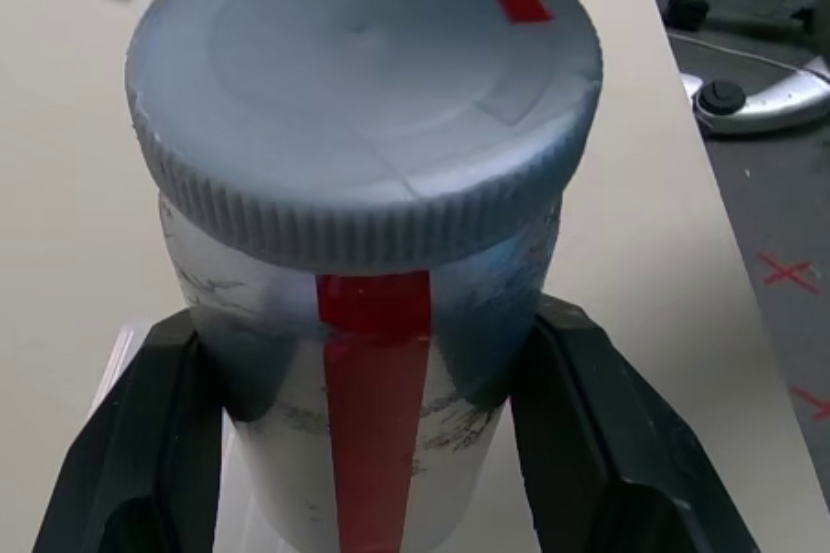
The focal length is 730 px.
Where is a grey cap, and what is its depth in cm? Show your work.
Pixel: (365, 96)
Opposite edges: (129, 97), (598, 97)
Size in the image = 598 - 129 = 469 px
True size ~ 4.7 cm
Distance = focal length * true size / size in the image = 730 * 4.7 / 469 = 7.3 cm
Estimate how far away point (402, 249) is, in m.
0.07
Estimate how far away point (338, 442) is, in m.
0.10
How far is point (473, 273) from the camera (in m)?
0.08
